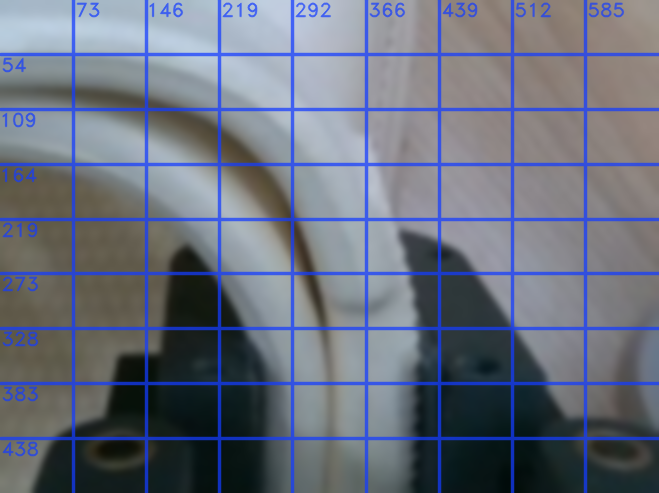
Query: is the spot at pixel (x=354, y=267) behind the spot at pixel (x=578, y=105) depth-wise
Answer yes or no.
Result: No.
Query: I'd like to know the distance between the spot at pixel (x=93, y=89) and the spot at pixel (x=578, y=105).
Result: Around 16.2 centimeters.
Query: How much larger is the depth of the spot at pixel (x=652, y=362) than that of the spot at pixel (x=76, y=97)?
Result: Around 11.3 centimeters.
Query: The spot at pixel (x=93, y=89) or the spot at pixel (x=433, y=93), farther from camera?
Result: The spot at pixel (x=433, y=93).
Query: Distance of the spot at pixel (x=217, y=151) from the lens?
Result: Around 7.9 centimeters.
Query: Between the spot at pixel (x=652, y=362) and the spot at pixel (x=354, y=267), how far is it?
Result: Around 12.7 centimeters.
